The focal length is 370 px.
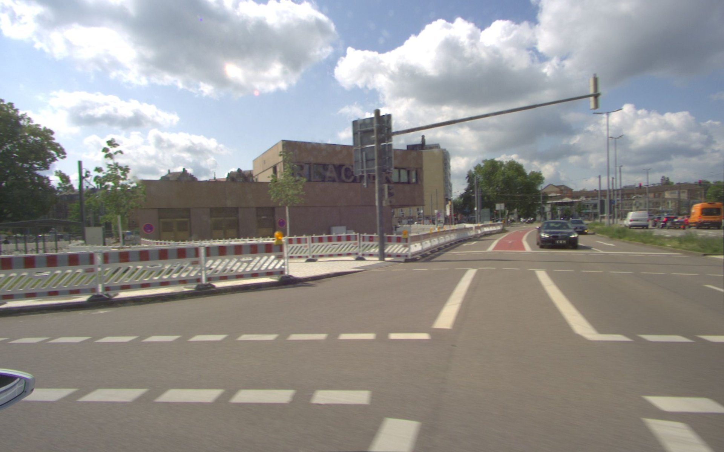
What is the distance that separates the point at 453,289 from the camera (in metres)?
7.99

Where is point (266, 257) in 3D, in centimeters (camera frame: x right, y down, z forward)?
(-311, 76, 1192)

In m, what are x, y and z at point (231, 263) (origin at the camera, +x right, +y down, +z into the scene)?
(-4.69, 1.07, 13.27)

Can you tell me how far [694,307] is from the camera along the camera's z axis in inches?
239

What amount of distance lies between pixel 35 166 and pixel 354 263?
6379 centimetres

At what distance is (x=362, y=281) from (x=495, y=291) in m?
3.65

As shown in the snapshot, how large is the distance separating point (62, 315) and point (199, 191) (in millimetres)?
18244

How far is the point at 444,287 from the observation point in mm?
8237

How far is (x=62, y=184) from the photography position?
5884 cm

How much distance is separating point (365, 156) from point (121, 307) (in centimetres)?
1104

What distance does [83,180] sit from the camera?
2870 centimetres

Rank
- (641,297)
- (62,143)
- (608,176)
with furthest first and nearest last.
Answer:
(62,143), (608,176), (641,297)

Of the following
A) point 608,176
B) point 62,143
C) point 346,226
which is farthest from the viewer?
point 62,143

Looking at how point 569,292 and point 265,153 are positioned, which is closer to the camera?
point 569,292

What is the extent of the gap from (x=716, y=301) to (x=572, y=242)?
12695 millimetres

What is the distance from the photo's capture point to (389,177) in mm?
31418

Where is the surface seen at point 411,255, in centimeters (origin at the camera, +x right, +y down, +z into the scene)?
(209, 93, 1583)

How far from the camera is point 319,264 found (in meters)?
13.8

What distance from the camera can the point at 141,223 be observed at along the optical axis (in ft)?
74.1

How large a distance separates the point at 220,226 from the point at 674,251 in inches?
994

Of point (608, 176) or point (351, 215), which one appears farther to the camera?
point (608, 176)

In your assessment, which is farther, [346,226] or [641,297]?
[346,226]

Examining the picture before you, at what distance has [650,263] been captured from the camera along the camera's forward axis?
1225 centimetres
